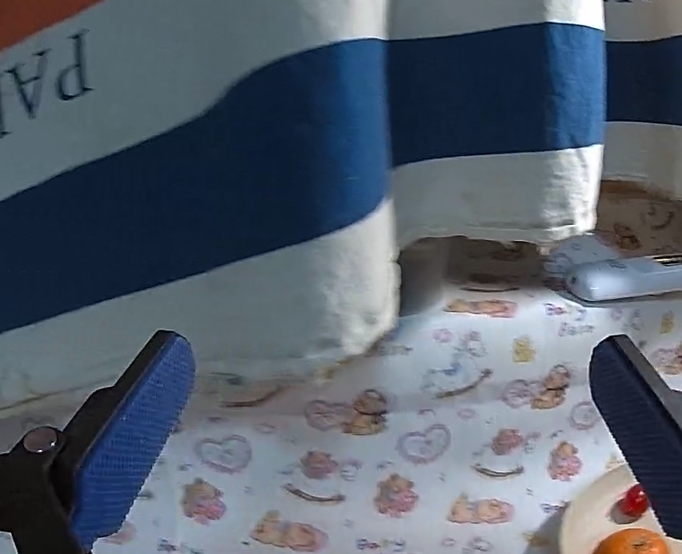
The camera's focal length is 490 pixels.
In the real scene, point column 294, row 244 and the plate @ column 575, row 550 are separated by 24.4 centimeters, point to point.
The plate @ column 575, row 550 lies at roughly 23.8 centimeters from the camera.
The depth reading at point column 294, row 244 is 17.1 centimeters.
